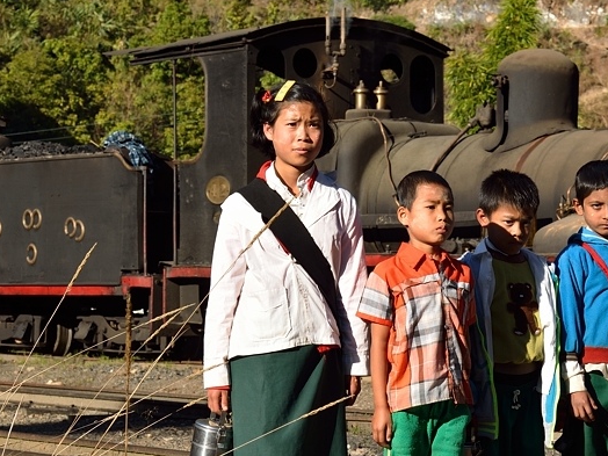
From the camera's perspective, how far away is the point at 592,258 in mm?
4490

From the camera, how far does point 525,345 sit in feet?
14.5

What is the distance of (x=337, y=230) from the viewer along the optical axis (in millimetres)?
4203

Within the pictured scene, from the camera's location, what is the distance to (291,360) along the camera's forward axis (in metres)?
4.09

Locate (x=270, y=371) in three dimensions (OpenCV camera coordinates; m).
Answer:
(-0.10, 0.43, 4.10)

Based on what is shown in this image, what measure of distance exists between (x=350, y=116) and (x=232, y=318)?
24.7ft

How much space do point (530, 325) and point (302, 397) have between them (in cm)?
83

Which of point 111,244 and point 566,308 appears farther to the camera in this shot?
point 111,244

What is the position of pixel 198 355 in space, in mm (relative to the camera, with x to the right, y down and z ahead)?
(-1086, 1325, 14428)

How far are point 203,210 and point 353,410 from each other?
337 centimetres

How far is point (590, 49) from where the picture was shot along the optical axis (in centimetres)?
4088

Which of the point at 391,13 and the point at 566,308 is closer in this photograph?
the point at 566,308

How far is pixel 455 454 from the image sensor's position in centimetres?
414

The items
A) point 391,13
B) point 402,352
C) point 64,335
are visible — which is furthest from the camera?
point 391,13

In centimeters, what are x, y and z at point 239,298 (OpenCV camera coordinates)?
(-19, 21, 418)

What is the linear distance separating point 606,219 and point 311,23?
746cm

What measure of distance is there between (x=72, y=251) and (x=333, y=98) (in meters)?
3.44

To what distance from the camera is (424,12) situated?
43.7 m

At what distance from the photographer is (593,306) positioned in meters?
4.46

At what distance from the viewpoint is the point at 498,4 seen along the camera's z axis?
43.4 metres

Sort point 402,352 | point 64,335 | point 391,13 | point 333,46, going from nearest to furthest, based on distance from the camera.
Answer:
point 402,352, point 333,46, point 64,335, point 391,13

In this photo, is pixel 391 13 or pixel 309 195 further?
pixel 391 13

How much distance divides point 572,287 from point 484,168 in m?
6.14
